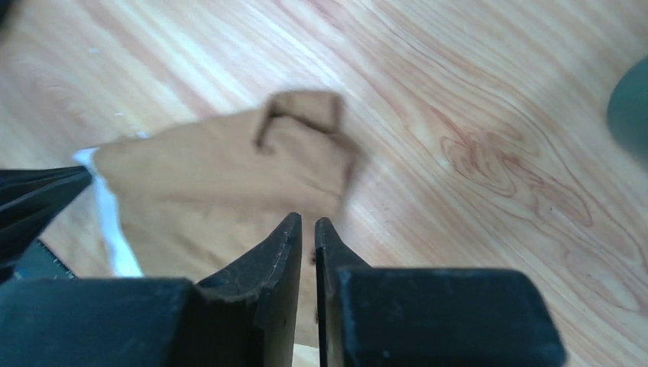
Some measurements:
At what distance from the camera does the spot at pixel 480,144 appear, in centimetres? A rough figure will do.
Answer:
The camera is 17 centimetres from the spot at pixel 480,144.
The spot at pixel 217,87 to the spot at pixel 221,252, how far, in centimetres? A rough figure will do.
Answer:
Approximately 12 centimetres.
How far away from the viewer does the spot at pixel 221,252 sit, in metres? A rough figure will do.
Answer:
Maybe 0.25 metres.
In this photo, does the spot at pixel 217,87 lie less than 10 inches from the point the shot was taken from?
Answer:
Yes
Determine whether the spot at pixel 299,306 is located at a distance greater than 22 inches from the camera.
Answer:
No
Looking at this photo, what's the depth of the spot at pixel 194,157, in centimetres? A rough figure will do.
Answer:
It's 24 centimetres away.
